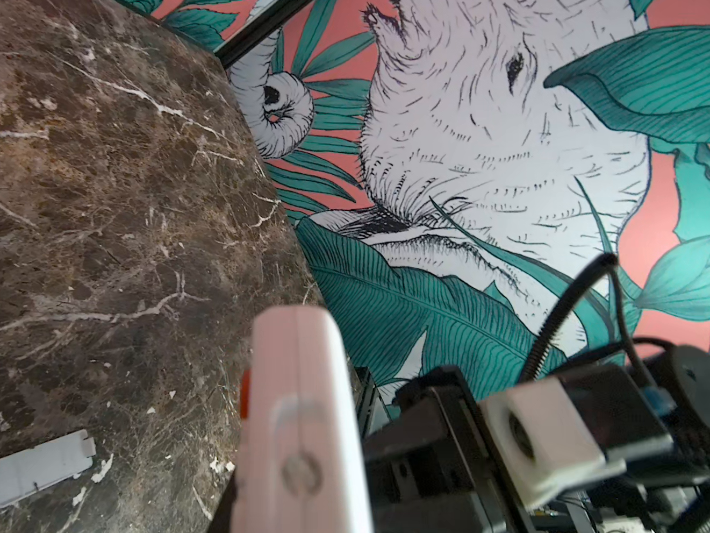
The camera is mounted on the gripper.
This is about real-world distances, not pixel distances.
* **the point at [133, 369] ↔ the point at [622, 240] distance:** 792 mm
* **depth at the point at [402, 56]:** 722 mm
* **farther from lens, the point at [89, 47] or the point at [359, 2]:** The point at [359, 2]
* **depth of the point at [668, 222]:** 711 mm
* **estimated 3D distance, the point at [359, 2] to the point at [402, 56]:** 128 mm
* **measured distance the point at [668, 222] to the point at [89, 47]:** 894 mm
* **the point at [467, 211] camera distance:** 760 mm
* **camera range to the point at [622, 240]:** 728 mm
